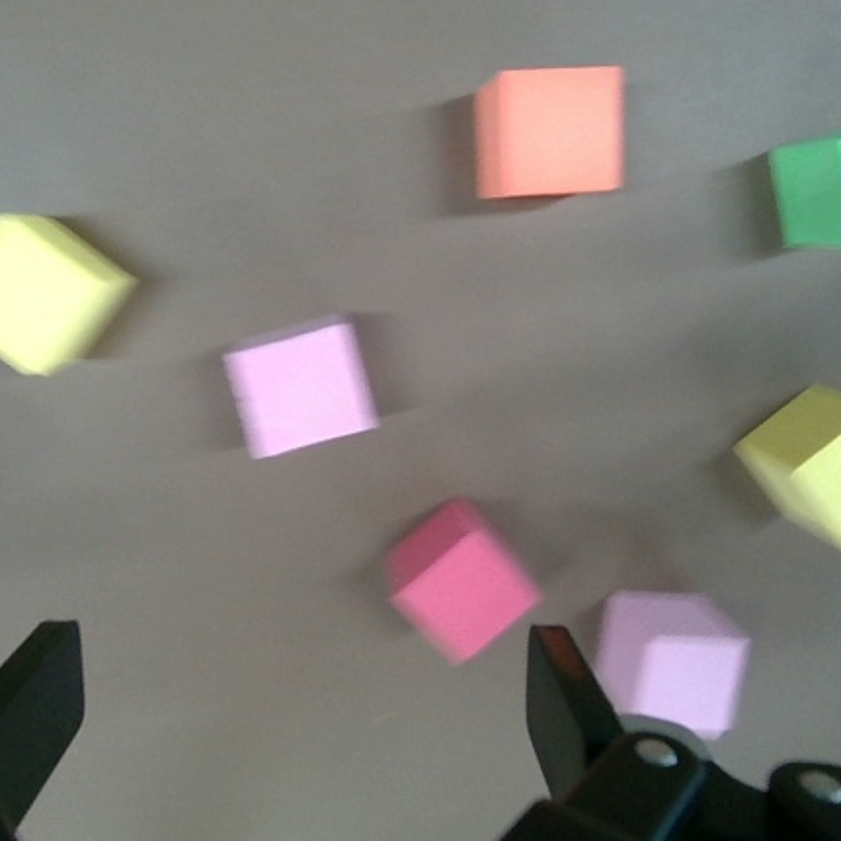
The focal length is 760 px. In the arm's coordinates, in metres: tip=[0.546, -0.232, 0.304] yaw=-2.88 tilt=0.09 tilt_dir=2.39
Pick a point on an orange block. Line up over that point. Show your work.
Orange block: pixel (547, 123)
Spot straight below the gripper: (311, 422)
Gap right in the picture ≈ 0.124 m
Gap up in the picture ≈ 0.154 m
Picture right, in the arm's axes = (cos(yaw), sin(yaw)) = (cos(-2.88), sin(-2.88)) = (-0.966, -0.259)
Picture up, in the arm's axes = (-sin(yaw), cos(yaw)) = (0.259, -0.966)
Move = gap right × picture right + gap up × picture up = 0.124 × (-0.966, -0.259) + 0.154 × (0.259, -0.966) = (-0.080, -0.181) m
New position = tip + move = (0.546, -0.232) + (-0.080, -0.181) = (0.466, -0.413) m
Length of the move = √((-0.080)² + (-0.181)²) = 0.198 m
Lined up to begin with (within 0.02 m)? 0.198 ≥ 0.02, so no
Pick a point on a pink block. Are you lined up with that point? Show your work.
Pink block: pixel (459, 586)
Spot straight below the gripper: (311, 422)
Gap right in the picture ≈ 0.082 m
Gap up in the picture ≈ -0.100 m
Picture right, in the arm's axes = (cos(yaw), sin(yaw)) = (cos(-2.88), sin(-2.88)) = (-0.966, -0.259)
Picture up, in the arm's axes = (-sin(yaw), cos(yaw)) = (0.259, -0.966)
Move = gap right × picture right + gap up × picture up = 0.082 × (-0.966, -0.259) + (-0.100) × (0.259, -0.966) = (-0.105, 0.075) m
New position = tip + move = (0.546, -0.232) + (-0.105, 0.075) = (0.441, -0.157) m
Length of the move = √((-0.105)² + 0.075²) = 0.129 m
Lined up (within 0.02 m)? 0.129 ≥ 0.02, so no
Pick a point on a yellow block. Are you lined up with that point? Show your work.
Yellow block: pixel (834, 459)
Spot straight below the gripper: (311, 422)
Gap right in the picture ≈ 0.296 m
Gap up in the picture ≈ -0.030 m
Picture right, in the arm's axes = (cos(yaw), sin(yaw)) = (cos(-2.88), sin(-2.88)) = (-0.966, -0.259)
Picture up, in the arm's axes = (-sin(yaw), cos(yaw)) = (0.259, -0.966)
Move = gap right × picture right + gap up × picture up = 0.296 × (-0.966, -0.259) + (-0.030) × (0.259, -0.966) = (-0.294, -0.048) m
New position = tip + move = (0.546, -0.232) + (-0.294, -0.048) = (0.252, -0.280) m
Length of the move = √((-0.294)² + (-0.048)²) = 0.298 m
Lined up (within 0.02 m)? 0.298 ≥ 0.02, so no
